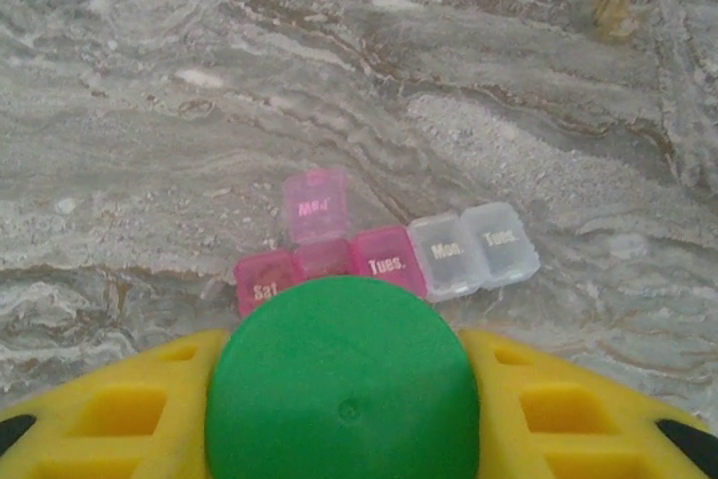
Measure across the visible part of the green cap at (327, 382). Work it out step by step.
True size: about 3.7 cm
Opposite edges: (211, 382), (474, 382)
Apparent size = 474 - 211 = 263 px
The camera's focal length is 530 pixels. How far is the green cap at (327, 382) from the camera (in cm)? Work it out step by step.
Distance = focal length * true size / apparent size = 530 * 3.7 / 263 = 7.5 cm
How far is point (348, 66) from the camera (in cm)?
35.3
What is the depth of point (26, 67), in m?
0.34
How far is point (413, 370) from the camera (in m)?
0.08
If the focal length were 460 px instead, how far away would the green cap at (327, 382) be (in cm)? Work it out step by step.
Distance = focal length * true size / apparent size = 460 * 3.7 / 263 = 6.5 cm
